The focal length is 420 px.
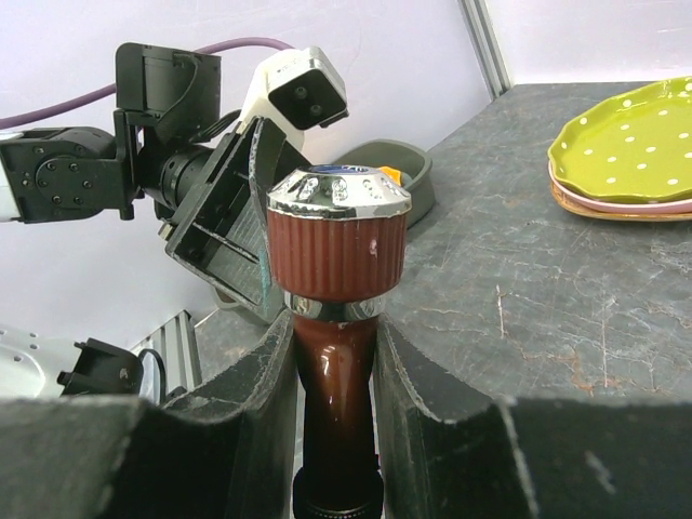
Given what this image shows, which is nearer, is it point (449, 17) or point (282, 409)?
point (282, 409)

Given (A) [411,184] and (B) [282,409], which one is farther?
(A) [411,184]

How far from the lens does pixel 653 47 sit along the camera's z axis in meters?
0.543

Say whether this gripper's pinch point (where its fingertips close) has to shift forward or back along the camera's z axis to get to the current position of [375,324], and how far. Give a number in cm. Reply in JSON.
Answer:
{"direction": "back", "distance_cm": 3.1}

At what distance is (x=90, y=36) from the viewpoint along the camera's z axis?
56.4 cm

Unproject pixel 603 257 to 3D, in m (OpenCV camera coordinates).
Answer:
(0.233, -0.002, 0.376)

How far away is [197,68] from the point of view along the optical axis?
290 mm

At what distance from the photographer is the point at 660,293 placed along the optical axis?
0.324 meters

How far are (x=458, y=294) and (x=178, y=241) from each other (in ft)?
0.948

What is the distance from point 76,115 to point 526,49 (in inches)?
28.26

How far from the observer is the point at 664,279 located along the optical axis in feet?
1.083

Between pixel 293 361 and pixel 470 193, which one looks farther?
pixel 470 193

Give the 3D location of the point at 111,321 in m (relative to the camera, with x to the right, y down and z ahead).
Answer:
(-0.389, 0.102, 0.703)

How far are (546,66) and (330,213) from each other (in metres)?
0.763

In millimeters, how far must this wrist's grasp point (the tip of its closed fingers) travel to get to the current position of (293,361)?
43

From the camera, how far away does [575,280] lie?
372mm

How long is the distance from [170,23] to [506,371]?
624 millimetres

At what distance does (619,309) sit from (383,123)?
54.4 centimetres

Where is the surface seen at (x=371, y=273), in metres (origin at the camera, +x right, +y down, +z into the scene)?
(0.007, 0.003, 0.103)

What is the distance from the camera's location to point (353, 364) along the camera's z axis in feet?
0.365

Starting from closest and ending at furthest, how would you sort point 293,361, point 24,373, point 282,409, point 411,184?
point 282,409, point 293,361, point 24,373, point 411,184

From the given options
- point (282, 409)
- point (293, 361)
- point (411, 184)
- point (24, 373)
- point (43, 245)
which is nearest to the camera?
point (282, 409)

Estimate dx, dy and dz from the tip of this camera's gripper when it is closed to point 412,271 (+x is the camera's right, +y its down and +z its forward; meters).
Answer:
(0.083, -0.007, 0.350)

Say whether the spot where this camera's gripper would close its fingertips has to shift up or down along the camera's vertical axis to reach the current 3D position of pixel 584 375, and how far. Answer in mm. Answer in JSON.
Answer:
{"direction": "down", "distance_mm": 63}

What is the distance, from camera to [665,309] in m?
0.312

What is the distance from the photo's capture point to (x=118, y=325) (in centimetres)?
71.0

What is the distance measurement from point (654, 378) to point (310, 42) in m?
0.638
